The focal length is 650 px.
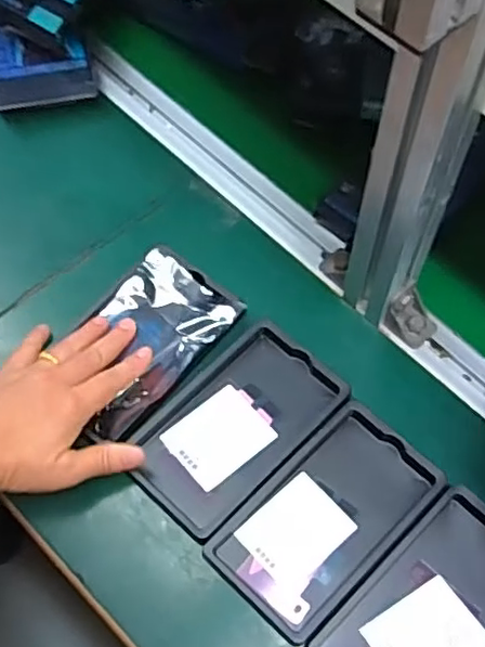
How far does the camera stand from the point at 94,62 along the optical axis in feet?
2.22

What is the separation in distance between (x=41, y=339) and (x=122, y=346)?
0.06 m

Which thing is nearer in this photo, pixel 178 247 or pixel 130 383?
pixel 130 383

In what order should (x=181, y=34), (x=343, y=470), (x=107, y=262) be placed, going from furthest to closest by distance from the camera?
1. (x=181, y=34)
2. (x=107, y=262)
3. (x=343, y=470)

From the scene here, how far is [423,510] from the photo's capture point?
44.1 centimetres

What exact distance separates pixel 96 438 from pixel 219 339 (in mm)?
122

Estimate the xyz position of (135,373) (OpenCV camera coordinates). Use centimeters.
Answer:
(-7.9, 4.0, 48.8)

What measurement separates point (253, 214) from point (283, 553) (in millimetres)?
371

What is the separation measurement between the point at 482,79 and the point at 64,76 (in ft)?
1.30

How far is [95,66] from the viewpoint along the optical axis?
67.3cm

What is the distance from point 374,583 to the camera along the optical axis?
1.379 ft

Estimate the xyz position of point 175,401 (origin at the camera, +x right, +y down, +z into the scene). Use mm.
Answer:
(-50, 61, 488)

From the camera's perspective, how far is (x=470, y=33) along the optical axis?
1.078 feet

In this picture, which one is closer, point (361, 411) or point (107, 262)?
point (361, 411)

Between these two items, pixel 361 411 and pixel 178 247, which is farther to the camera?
pixel 178 247

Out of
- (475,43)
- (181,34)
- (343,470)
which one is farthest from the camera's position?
(181,34)

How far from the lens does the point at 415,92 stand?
1.220 ft

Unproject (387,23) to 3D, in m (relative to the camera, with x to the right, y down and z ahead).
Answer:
(0.062, -0.122, 0.310)

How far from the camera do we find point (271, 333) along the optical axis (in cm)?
51.3

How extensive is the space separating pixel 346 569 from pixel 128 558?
0.44m

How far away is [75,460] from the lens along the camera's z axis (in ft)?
1.40

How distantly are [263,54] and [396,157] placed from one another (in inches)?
11.81

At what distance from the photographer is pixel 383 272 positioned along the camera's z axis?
18.83 inches
